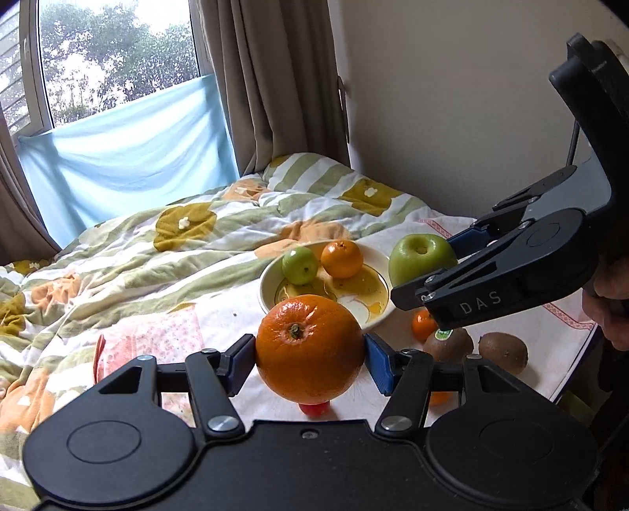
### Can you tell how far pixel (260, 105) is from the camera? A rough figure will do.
Maybe 1.14 m.

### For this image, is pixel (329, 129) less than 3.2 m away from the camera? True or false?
True

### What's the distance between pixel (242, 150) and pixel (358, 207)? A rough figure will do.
Best guess: 0.70 m.

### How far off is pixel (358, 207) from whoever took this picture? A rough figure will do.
I'd say 1.00 m.

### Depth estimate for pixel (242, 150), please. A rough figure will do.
1.32 m from the camera.

